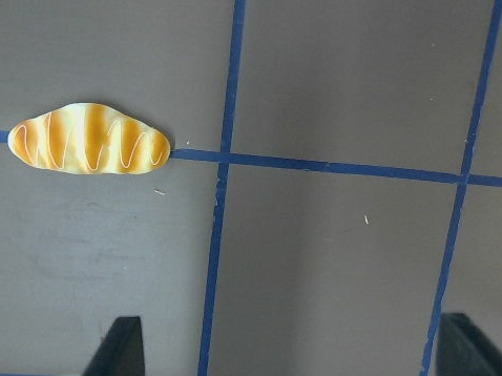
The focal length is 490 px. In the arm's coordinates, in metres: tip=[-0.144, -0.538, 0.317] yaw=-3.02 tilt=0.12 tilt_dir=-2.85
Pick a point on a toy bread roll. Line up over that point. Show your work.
Toy bread roll: pixel (89, 140)
Where the gripper would land: (236, 188)
Gap right in the image: about -0.124 m
Gap up in the image: about 0.050 m
Image right, in the arm's axes = (cos(yaw), sin(yaw)) = (cos(-3.02), sin(-3.02)) = (-0.993, -0.121)
Image up, in the arm's axes = (-sin(yaw), cos(yaw)) = (0.121, -0.993)
Move = gap right * image right + gap up * image up = -0.124 * (-0.993, -0.121) + 0.050 * (0.121, -0.993) = (0.129, -0.035) m
New position = tip + move = (-0.144, -0.538) + (0.129, -0.035) = (-0.015, -0.573) m
Distance to move = sqrt(0.129^2 + (-0.035)^2) = 0.134 m
Lined up to begin with (within 0.02 m)? 0.134 >= 0.02, so no
